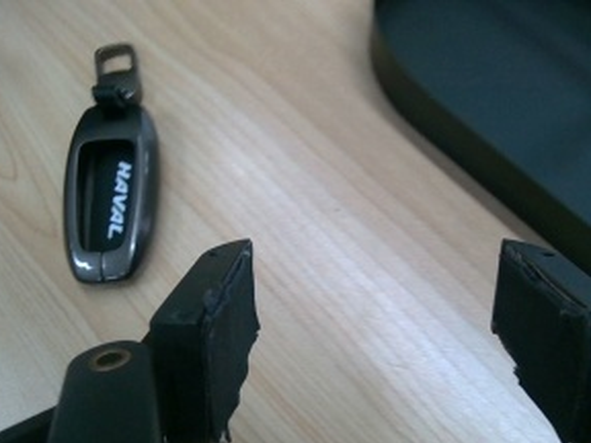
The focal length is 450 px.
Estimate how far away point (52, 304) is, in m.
0.194
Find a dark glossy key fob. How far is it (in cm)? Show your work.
Position in the image: (109, 187)
Edges: (68, 164), (156, 164)
Size in pixels = 156 − 68 = 88 px
Actual size ≈ 3.9 cm
Depth = focal length × actual size ÷ size in pixels = 450 × 3.9 ÷ 88 = 19.9 cm
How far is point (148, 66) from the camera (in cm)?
24.2
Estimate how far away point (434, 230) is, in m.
0.210
